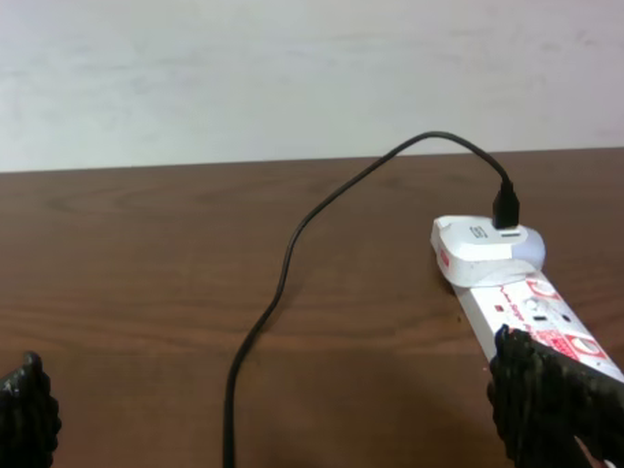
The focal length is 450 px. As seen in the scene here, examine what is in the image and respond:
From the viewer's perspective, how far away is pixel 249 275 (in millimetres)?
396

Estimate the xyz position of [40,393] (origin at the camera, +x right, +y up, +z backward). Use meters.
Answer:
(-0.055, -0.032, -0.084)

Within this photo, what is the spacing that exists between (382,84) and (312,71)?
9.0 cm

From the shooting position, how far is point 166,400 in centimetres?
28.4

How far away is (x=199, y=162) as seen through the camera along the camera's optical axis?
2.027 feet

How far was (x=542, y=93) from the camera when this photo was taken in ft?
1.93

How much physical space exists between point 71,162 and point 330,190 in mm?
383

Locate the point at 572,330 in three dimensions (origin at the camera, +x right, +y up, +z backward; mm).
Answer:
(166, -62, -307)

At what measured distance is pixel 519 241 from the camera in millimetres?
336

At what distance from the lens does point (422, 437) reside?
0.877ft

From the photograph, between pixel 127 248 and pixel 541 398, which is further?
pixel 127 248

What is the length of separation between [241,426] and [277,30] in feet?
1.48

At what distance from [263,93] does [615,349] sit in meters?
0.45

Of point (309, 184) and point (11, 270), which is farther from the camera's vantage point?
point (309, 184)

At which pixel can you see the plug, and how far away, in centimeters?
(486, 242), 33.5 centimeters

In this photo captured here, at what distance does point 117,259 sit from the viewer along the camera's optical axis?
420 millimetres

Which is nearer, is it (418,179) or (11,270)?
(11,270)

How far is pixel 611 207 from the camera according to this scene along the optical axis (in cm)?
49.0

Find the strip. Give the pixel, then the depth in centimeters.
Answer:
(537, 314), 31.8 centimeters
